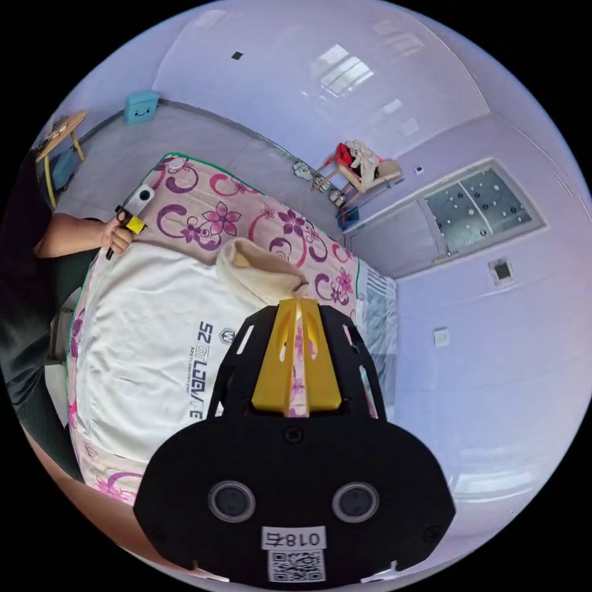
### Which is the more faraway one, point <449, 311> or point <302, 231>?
point <449, 311>

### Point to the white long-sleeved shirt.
<155, 346>

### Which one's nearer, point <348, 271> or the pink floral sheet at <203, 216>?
the pink floral sheet at <203, 216>

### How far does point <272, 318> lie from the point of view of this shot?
approx. 10.0 centimeters

